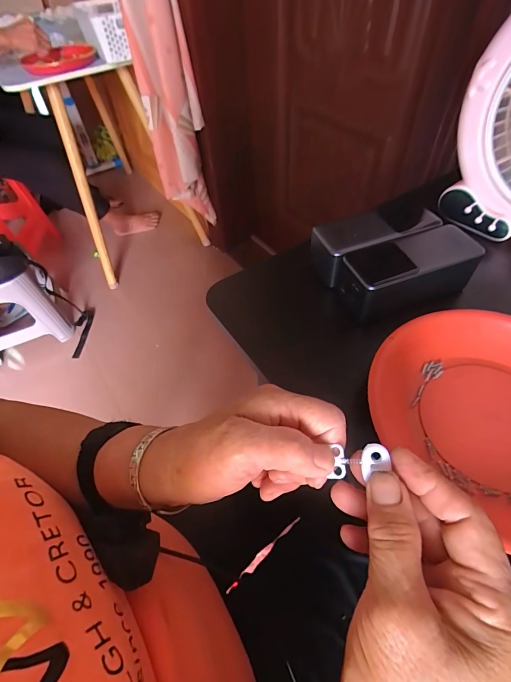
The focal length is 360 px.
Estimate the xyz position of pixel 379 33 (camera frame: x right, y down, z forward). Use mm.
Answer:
(263, -653, 754)

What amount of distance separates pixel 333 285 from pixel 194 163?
1.04 meters

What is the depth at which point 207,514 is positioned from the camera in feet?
1.48

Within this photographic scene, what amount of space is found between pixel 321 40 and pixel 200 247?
3.578ft

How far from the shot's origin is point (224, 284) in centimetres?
40.0

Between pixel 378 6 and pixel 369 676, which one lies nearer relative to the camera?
pixel 369 676

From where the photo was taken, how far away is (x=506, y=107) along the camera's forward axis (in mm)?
396

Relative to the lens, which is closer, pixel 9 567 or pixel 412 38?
pixel 9 567

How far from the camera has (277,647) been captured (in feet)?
1.25

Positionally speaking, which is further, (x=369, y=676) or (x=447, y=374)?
(x=447, y=374)

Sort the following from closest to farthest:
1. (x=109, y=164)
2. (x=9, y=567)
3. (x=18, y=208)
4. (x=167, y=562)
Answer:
(x=9, y=567)
(x=167, y=562)
(x=18, y=208)
(x=109, y=164)

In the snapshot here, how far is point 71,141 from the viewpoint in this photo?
1.21 m

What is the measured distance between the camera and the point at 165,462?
0.21m

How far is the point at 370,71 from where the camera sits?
842 mm

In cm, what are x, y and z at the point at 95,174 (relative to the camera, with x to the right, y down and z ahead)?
(-92.9, -96.4, 205.7)

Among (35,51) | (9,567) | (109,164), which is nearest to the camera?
(9,567)

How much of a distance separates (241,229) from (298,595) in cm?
130.7

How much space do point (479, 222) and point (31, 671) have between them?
515 millimetres

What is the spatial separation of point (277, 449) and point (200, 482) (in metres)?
0.04

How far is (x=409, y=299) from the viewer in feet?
1.19

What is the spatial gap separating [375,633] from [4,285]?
4.328 feet

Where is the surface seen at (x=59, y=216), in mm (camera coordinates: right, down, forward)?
(-1099, -698, 1987)

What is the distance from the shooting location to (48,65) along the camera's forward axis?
1043 mm
